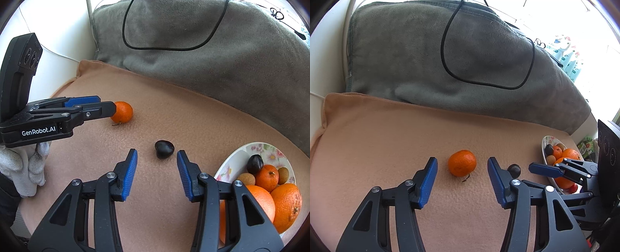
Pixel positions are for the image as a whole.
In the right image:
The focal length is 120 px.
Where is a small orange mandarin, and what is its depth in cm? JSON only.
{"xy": [462, 163], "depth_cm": 13.8}
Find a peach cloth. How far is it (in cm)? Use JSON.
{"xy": [387, 135], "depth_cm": 15.4}
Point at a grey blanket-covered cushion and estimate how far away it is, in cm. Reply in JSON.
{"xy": [447, 57], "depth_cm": 15.2}
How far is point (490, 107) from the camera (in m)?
0.218
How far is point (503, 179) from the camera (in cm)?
8.3
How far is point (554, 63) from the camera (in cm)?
17.5
